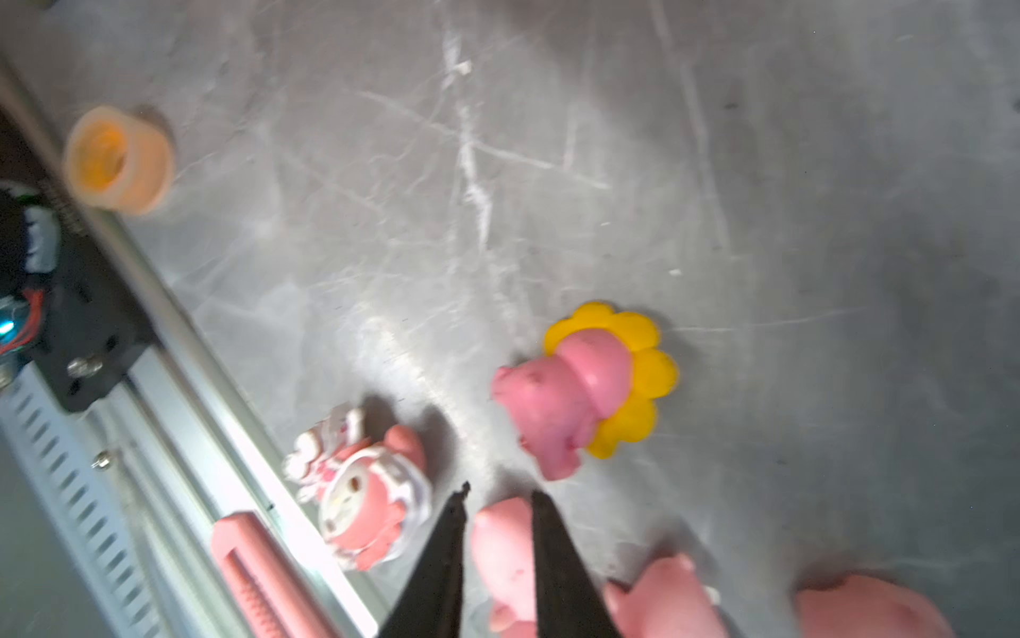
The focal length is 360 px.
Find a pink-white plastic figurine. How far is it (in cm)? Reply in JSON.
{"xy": [366, 481], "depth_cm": 14.1}
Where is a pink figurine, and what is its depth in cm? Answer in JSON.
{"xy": [866, 607], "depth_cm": 12.8}
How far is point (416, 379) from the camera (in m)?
0.177
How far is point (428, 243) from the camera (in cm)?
17.8
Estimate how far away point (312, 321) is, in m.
0.189
